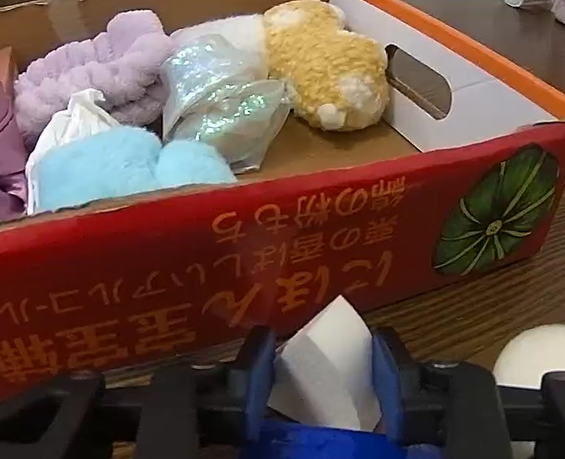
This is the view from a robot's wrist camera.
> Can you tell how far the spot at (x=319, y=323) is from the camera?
Around 141 millimeters
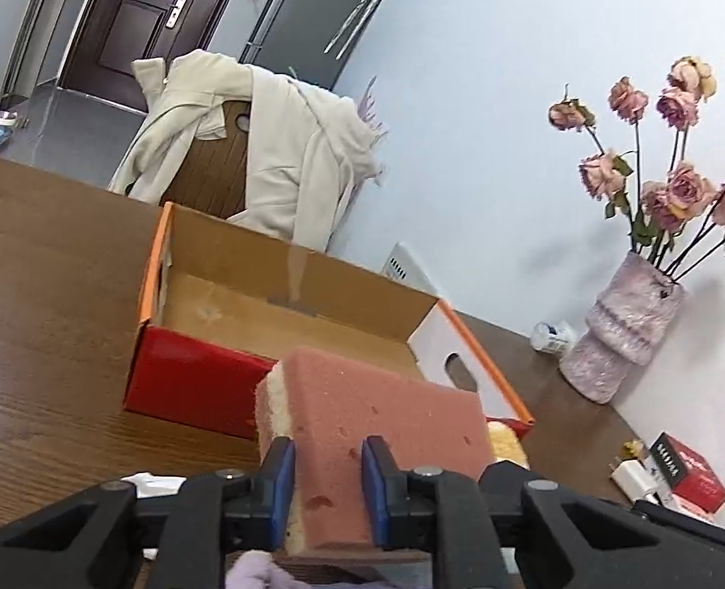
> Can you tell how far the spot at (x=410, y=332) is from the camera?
Around 623 millimeters
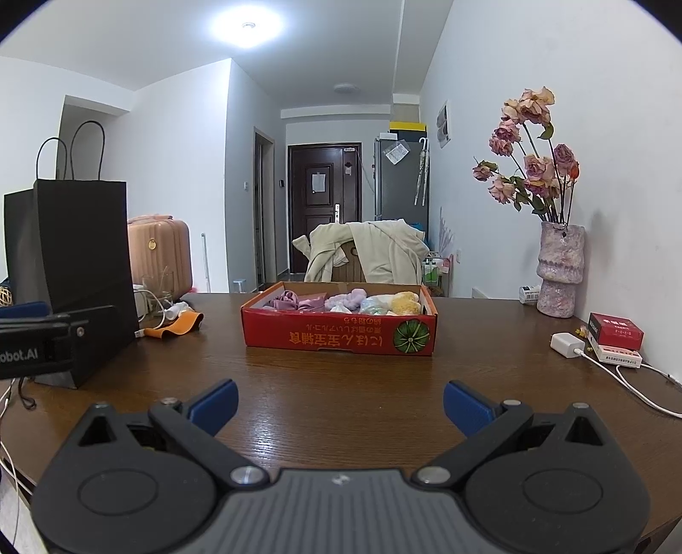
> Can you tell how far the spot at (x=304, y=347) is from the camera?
Around 521 millimeters
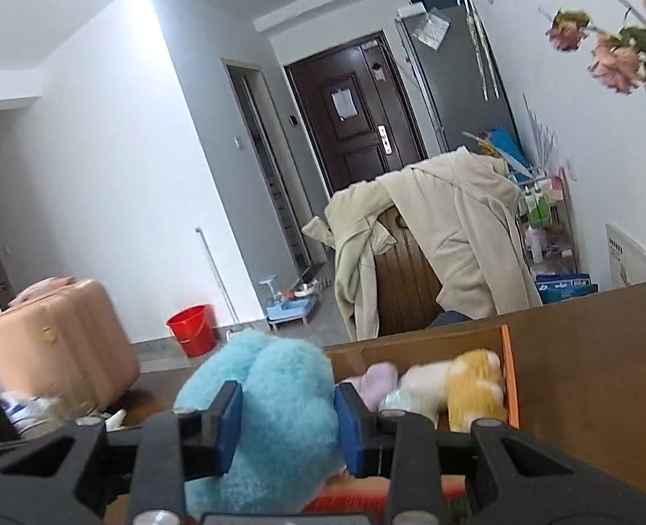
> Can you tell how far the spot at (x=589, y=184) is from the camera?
Around 1359 millimeters
